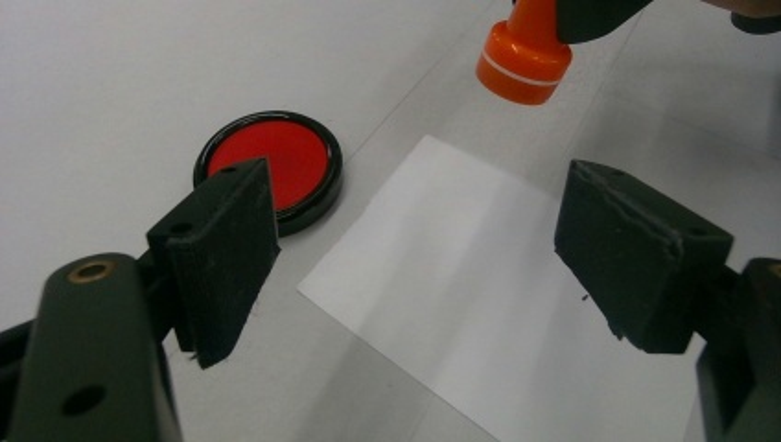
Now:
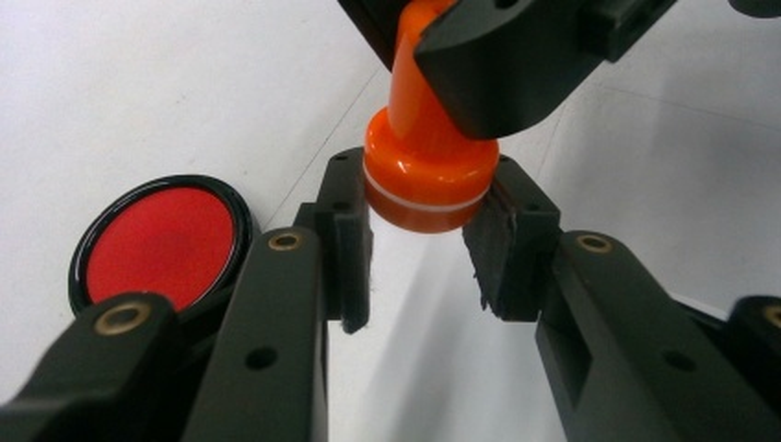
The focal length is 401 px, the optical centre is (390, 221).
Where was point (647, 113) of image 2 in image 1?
[649, 122]
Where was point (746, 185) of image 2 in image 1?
[715, 182]
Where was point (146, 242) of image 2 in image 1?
[257, 157]
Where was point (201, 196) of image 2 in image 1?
[301, 130]
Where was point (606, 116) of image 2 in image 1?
[617, 120]
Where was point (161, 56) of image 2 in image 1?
[257, 20]
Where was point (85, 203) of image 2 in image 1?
[197, 125]
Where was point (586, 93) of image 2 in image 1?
[604, 100]
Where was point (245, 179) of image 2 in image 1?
[330, 125]
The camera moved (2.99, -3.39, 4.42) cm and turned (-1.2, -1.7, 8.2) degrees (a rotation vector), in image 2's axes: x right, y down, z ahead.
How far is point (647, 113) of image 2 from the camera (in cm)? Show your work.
Same point in image 1: (649, 122)
Lens distortion: small
With the camera's turn undone = (649, 122) rotated by (1.2, 1.7, -8.2) degrees = (650, 73)
Parallax in y = 73 - 113 = -40 px
Pixels from centre = 73 - 221 = -148 px
Depth = (focal length · move down - pixels from centre · move ahead) / parallax = (401 · (-3.39) - (-148) · 4.42) / (-40) = (-1359.39 - (-654.16)) / (-40) = -705.23 / (-40) = 17.6 cm
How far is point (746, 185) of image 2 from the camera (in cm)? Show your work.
Same point in image 1: (715, 182)
Lens distortion: small
With the camera's turn undone = (715, 182) rotated by (1.2, 1.7, -8.2) degrees = (727, 124)
Parallax in y = 124 - 185 = -61 px
Pixels from centre = 124 - 221 = -97 px
Depth = (focal length · move down - pixels from centre · move ahead) / parallax = (401 · (-3.39) - (-97) · 4.42) / (-61) = (-1359.39 - (-428.74)) / (-61) = -930.65 / (-61) = 15.3 cm
